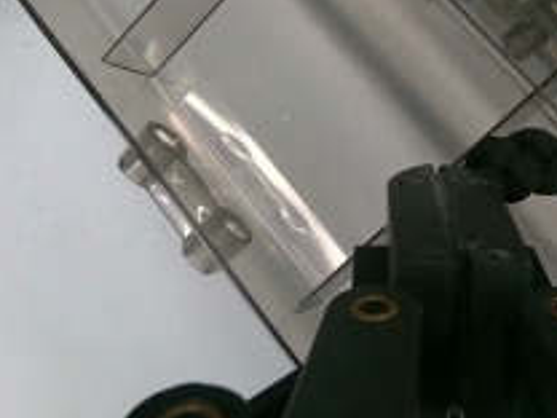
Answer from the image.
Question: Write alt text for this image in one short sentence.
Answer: A black gripper reaches over a clear panel with a transparent handle on a pale surface.

Question: Depth reading at the surface at (14, 87)?
Answer: 251 mm

Question: Is the point at (266, 105) out past 140 mm from the camera? (Y/N)
Answer: Y

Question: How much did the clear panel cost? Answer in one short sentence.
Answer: The photo can't tell us what the clear panel cost.

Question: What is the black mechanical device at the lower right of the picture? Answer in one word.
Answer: Gripper

